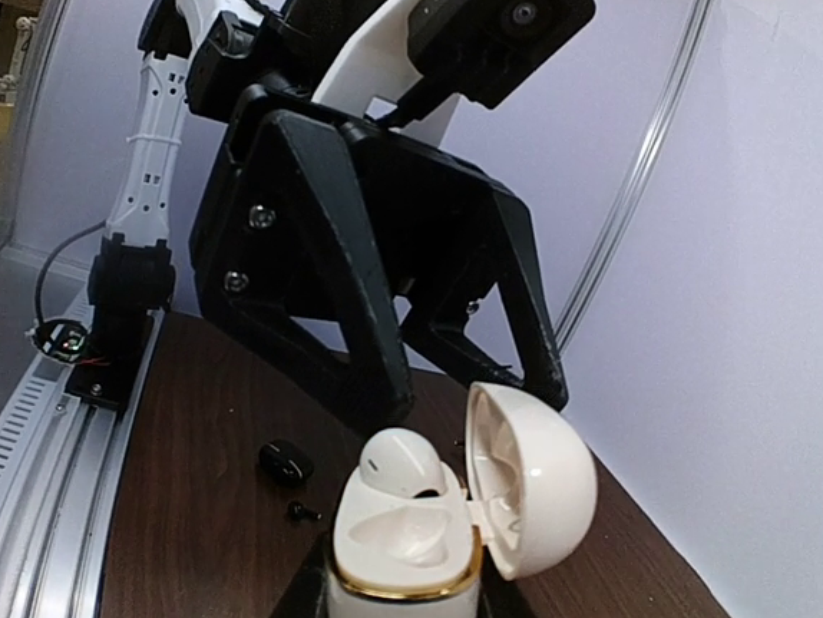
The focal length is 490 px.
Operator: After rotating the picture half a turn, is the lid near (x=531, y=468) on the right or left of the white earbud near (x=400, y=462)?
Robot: left
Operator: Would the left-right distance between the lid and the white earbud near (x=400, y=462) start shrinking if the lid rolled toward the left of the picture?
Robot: yes
